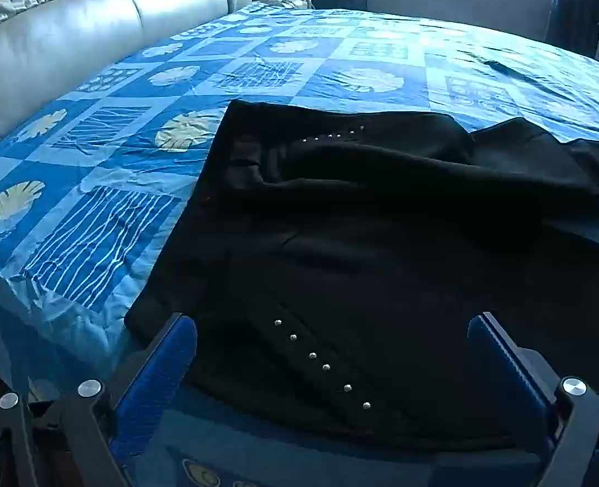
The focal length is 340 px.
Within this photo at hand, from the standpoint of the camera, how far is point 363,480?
0.164m

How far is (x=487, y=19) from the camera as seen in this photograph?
223.6 centimetres

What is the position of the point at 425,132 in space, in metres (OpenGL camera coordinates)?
(0.152, 0.134, -0.372)

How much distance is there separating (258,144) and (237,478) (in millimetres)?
330

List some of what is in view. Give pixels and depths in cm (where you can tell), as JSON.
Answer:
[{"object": "pants", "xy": [386, 250], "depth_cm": 27.3}, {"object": "bed", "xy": [110, 183], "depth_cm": 37.8}, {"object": "headboard", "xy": [54, 17]}]

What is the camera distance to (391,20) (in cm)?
113.7

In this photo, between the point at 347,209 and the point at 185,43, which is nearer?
the point at 347,209

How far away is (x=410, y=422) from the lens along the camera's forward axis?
6.82 inches

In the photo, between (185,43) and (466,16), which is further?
(466,16)

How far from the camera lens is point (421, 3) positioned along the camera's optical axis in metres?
2.390

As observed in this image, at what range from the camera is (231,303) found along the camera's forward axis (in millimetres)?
244

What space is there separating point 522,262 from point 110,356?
35.1cm

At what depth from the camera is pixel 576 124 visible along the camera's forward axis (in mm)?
465

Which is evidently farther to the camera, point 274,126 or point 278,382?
point 274,126

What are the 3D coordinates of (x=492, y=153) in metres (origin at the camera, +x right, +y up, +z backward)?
(0.243, 0.111, -0.366)

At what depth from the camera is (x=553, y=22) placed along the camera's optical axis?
6.128 feet

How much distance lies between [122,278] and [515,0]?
351.8cm

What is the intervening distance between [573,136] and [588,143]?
5.5cm
